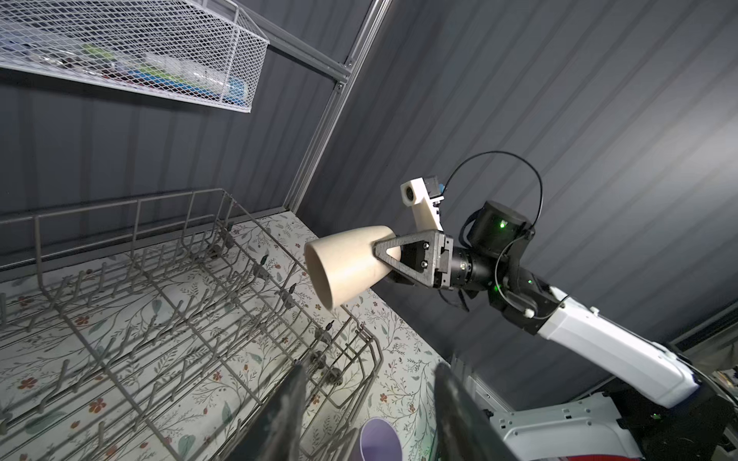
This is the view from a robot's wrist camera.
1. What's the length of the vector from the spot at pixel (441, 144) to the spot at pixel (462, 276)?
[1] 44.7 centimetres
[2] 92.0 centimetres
[1] 44.7 centimetres
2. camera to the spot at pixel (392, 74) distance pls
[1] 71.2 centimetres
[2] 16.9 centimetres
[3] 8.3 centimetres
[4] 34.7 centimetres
[1] 71.2 centimetres
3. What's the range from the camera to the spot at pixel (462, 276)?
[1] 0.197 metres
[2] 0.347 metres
[2] 0.347 metres
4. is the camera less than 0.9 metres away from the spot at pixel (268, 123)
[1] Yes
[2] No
[1] Yes
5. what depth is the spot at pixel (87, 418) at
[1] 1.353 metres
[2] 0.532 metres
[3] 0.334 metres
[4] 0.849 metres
[3] 0.334 metres
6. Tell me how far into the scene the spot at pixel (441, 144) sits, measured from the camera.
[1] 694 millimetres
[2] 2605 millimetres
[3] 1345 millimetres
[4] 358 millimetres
[1] 694 millimetres
